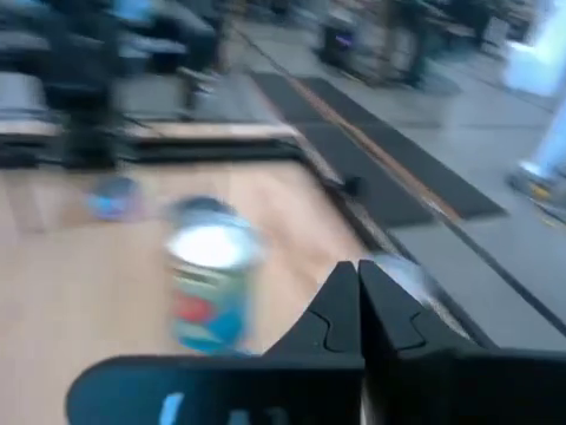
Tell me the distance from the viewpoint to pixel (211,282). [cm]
29.1 centimetres
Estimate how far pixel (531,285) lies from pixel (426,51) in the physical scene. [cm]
394.2 centimetres
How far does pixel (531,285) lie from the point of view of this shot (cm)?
196.7 centimetres
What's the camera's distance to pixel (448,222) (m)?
2.452 metres
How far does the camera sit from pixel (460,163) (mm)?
3278 millimetres
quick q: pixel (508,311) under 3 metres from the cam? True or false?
true
